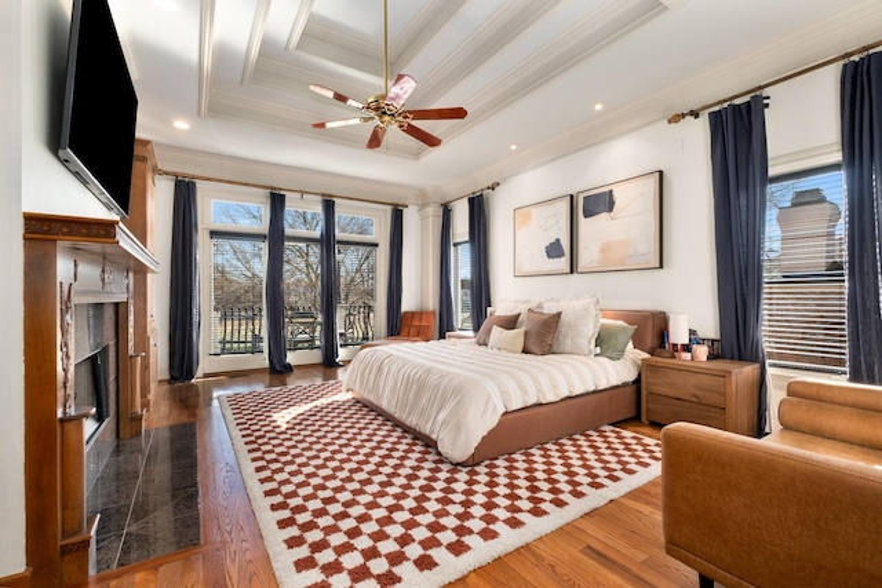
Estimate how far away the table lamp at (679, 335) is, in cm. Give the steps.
Opposite edges: (679, 312), (679, 357)
Actual size ≈ 37.9 cm
Apparent size = 357 - 312 = 45 px
Focal length ≈ 390 px
Distance from the camera = focal length * actual size / apparent size = 390 * 37.9 / 45 = 328.5 cm
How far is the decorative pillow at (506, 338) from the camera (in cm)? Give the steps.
Opposite edges: (489, 336), (524, 341)
Actual size ≈ 33.4 cm
Apparent size = sqrt((524 - 489)^2 + (341 - 336)^2) = 35 px
Distance from the camera = focal length * actual size / apparent size = 390 * 33.4 / 35 = 372.2 cm
